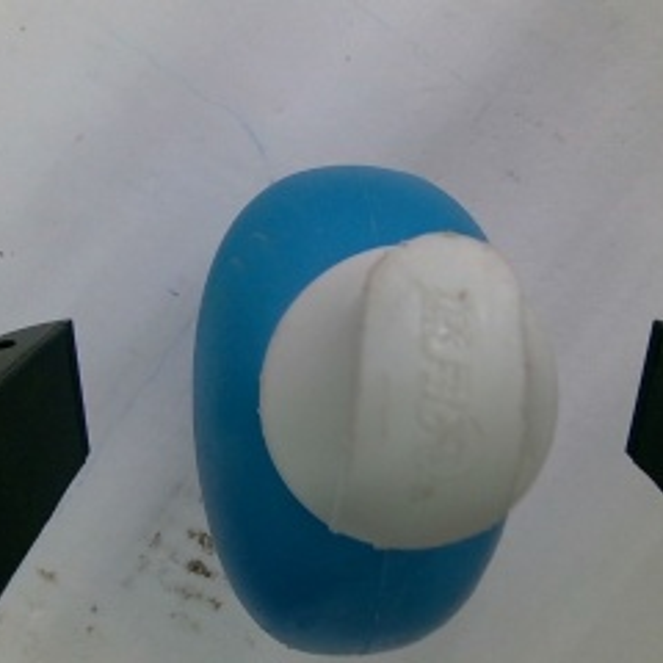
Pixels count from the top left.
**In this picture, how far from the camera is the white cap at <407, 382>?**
5.5 centimetres.

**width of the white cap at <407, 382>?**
2.9 centimetres.

